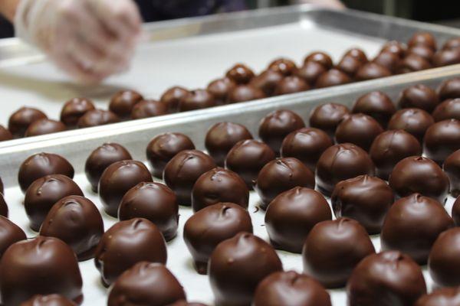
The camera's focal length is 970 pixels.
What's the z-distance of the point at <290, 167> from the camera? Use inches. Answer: Roughly 18.4 in.
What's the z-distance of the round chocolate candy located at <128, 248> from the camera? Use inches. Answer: Roughly 15.6 in.
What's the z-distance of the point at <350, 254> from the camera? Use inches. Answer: Roughly 15.5 in.
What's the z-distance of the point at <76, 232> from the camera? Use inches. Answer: Roughly 16.7 in.
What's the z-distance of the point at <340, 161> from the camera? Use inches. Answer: Roughly 18.8 in.
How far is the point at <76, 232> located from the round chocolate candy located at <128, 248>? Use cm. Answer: Straight line: 3.8 cm.
